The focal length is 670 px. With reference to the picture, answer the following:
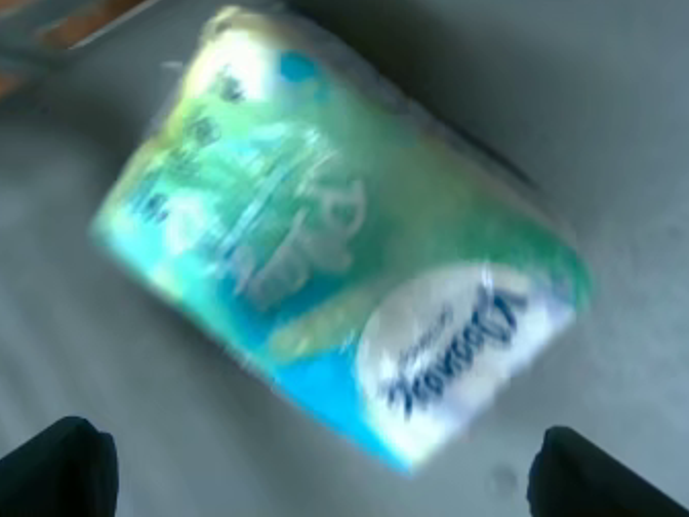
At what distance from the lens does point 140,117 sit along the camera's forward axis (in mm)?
150

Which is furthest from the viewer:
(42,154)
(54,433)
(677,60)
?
(42,154)

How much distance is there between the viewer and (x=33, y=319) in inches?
6.41

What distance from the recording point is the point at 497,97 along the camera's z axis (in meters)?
0.139

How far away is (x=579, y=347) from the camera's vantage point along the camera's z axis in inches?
5.83

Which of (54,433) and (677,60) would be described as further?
(677,60)

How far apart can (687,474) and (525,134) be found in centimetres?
8.3

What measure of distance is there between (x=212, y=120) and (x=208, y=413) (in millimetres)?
77

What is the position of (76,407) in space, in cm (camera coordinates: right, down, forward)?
(-6.8, 3.7, 16.7)

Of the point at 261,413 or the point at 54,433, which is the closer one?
the point at 54,433

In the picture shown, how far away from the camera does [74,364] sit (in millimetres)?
164

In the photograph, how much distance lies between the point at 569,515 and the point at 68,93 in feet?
0.434

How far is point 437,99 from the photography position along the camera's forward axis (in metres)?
0.141

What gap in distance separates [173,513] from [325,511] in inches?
1.54

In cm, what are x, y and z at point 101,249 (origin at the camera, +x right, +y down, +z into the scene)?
(-5.8, -0.2, 15.6)

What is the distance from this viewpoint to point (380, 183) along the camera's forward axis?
0.116m

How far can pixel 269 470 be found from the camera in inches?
6.47
